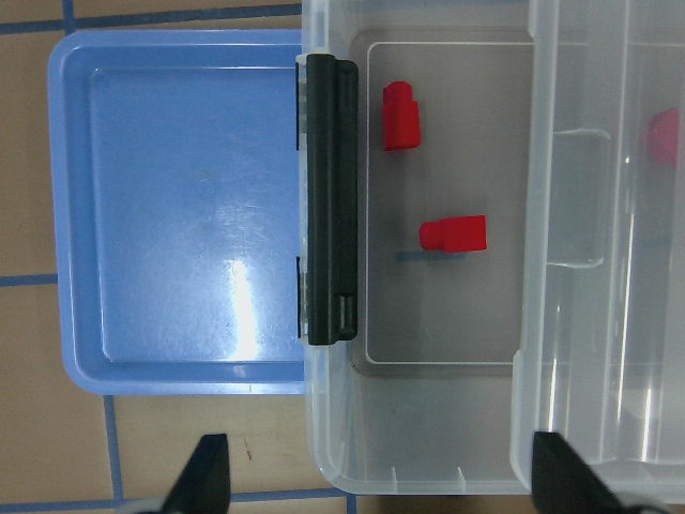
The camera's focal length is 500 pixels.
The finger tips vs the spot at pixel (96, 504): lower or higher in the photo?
higher
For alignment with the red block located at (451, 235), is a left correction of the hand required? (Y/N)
N
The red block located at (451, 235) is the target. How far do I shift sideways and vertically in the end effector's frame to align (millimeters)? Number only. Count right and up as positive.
(82, 49)
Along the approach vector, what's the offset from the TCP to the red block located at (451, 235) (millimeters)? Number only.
289
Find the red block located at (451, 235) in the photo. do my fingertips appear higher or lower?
lower
